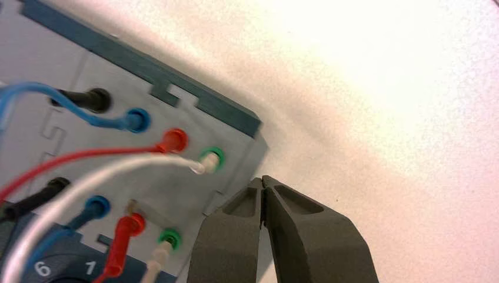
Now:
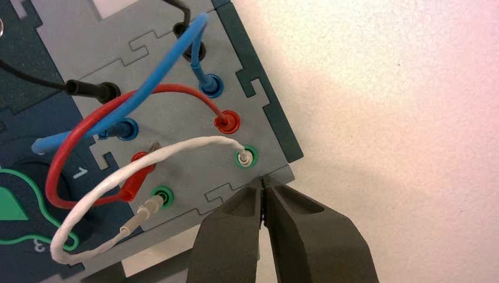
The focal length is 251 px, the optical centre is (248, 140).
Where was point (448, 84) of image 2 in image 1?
[374, 224]
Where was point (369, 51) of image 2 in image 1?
[314, 180]
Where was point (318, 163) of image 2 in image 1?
hidden
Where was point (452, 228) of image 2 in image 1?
out of view
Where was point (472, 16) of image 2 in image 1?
[410, 174]
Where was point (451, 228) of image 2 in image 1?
out of view
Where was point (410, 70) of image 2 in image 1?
[345, 205]
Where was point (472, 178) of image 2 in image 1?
out of view
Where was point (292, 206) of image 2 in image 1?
on the gripper
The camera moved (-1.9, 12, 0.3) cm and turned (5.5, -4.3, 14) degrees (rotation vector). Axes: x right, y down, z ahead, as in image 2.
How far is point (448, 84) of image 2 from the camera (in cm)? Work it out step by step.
In image 1: (374, 224)
Lens distortion: small
Without the rotation = (374, 224) rotated by (-5.5, 4.3, -14) degrees = (424, 217)
Disparity in y = 217 − 84 = 133 px
Pixels from centre = 217 − 140 = 77 px
Depth = (focal length × move down − pixels from centre × move ahead) ÷ disparity = (251 × 12 − 77 × 0.3) ÷ 133 = (3012 − 23.1) ÷ 133 = 2988.9 ÷ 133 = 22.5 cm
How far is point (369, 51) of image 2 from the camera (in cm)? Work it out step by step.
In image 1: (314, 180)
Lens distortion: small
Without the rotation = (314, 180) rotated by (-5.5, 4.3, -14) degrees = (347, 186)
Disparity in y = 186 − 51 = 135 px
Pixels from centre = 186 − 140 = 46 px
Depth = (focal length × move down − pixels from centre × move ahead) ÷ disparity = (251 × 12 − 46 × 0.3) ÷ 135 = (3012 − 13.8) ÷ 135 = 2998.2 ÷ 135 = 22.2 cm
